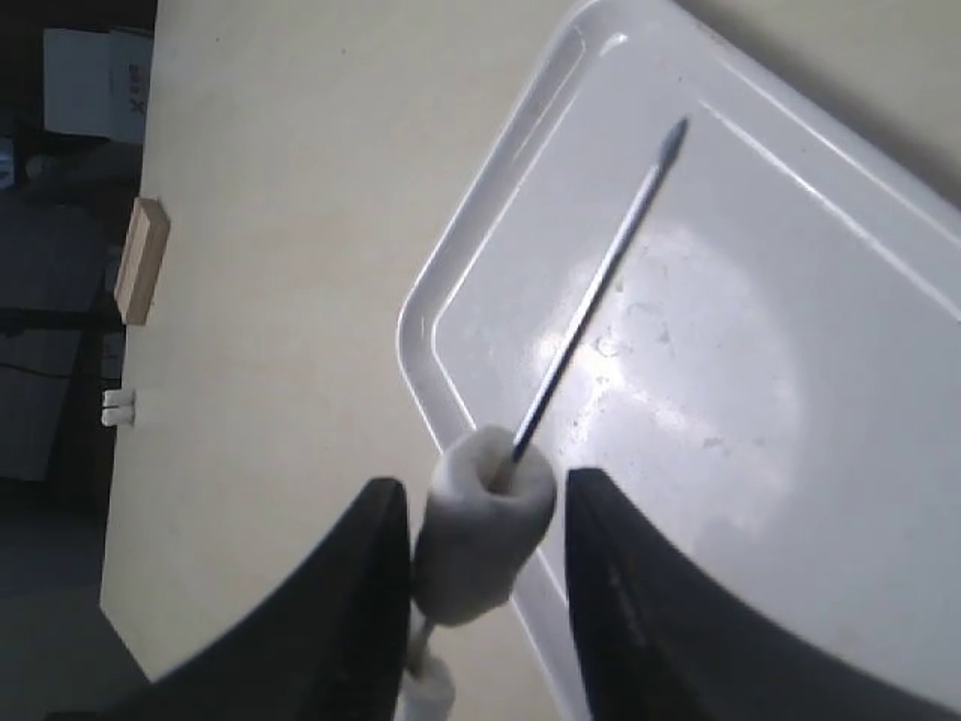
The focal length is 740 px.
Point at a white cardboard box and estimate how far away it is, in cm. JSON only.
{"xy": [95, 71], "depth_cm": 144.0}
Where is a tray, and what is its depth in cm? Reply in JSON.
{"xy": [762, 383], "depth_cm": 21.1}
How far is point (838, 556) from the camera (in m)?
0.19
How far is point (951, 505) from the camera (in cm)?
17.2
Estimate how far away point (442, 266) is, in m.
0.33
